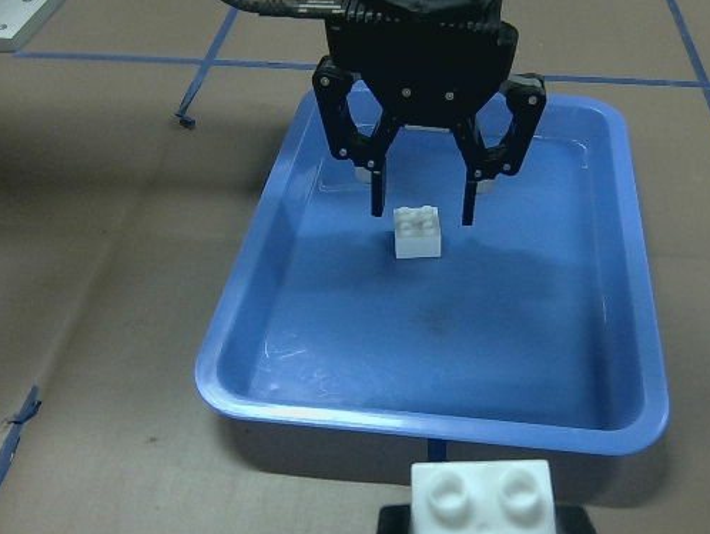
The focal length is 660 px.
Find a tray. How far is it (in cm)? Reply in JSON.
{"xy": [513, 340], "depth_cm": 42.1}
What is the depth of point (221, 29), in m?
0.686
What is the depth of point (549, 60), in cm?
65.5
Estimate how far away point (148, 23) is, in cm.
69.2
